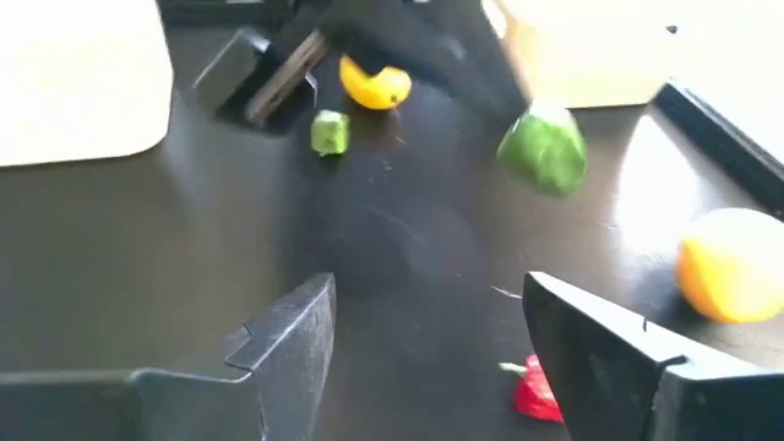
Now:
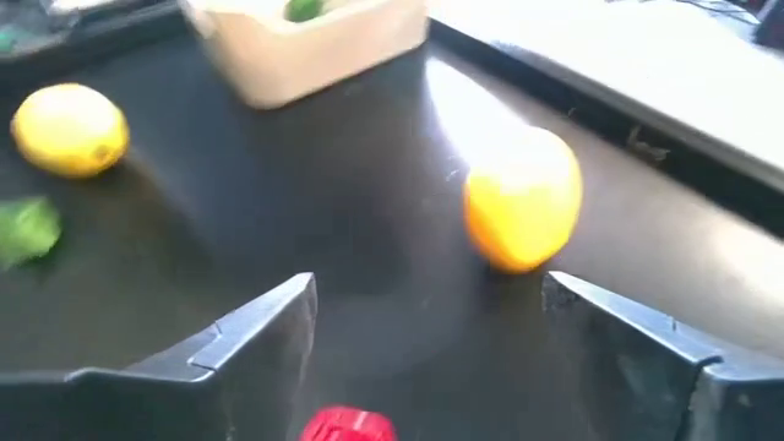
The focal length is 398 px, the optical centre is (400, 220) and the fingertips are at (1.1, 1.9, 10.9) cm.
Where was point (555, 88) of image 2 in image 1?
[771, 185]
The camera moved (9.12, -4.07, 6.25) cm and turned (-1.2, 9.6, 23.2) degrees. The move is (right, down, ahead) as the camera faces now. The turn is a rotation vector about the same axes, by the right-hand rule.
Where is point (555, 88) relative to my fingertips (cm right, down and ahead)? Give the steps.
Same point in image 1: (771, 185)
Lens distortion: small
Corrected for the turn = (771, 185) rotated by (1.2, -9.6, -23.2) degrees = (627, 67)
Parallax in x = 627 - 555 = 72 px
Pixels from centre = 627 - 400 = 227 px
Depth = (focal length * move right - pixels from centre * move ahead) / parallax = (398 * 9.12 - 227 * 6.25) / 72 = (3629.76 - 1418.75) / 72 = 2211.01 / 72 = 30.7 cm
Right of the camera = (x - centre x) * depth / focal length = (555 - 400) * 30.7 / 398 = 12.0 cm
Down from the camera = (y - centre y) * depth / focal length = (88 - 220) * 30.7 / 398 = -10.2 cm
Offset = (right, down, depth) - fingertips = (12.0, -10.2, 30.7) - (1.1, 1.9, 10.9) = (10.9, -12.1, 19.8) cm
Between the fingers? no
